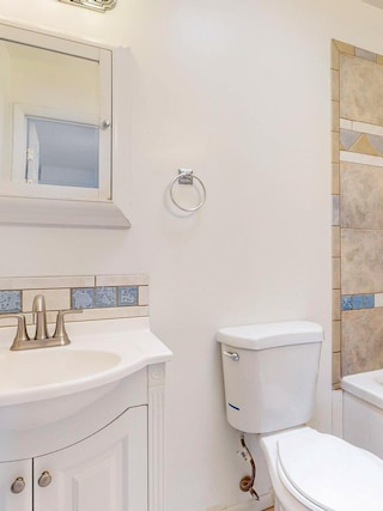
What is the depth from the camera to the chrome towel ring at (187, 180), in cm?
141.2
